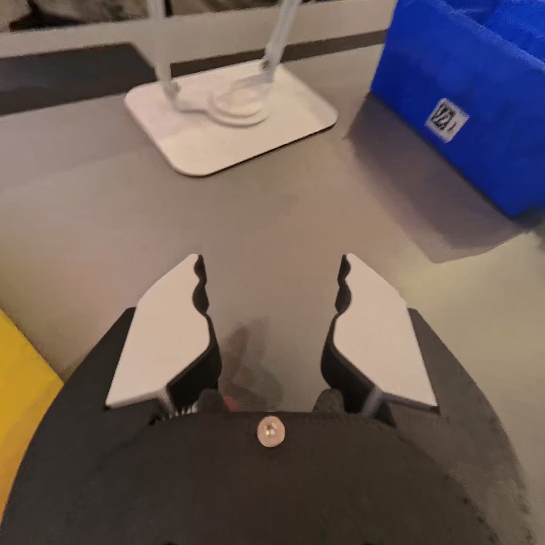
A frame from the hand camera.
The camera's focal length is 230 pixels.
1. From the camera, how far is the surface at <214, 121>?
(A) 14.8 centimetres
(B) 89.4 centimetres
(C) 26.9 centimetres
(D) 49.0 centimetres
(C) 26.9 centimetres
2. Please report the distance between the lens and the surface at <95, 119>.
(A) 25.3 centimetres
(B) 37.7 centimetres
(A) 25.3 centimetres
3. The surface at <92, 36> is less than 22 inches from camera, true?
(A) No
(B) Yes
(B) Yes
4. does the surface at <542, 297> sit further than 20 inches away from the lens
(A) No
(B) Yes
(A) No
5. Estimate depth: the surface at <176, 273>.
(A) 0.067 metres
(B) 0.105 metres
(B) 0.105 metres
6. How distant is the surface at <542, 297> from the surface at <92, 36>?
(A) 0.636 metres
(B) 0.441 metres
(A) 0.636 metres
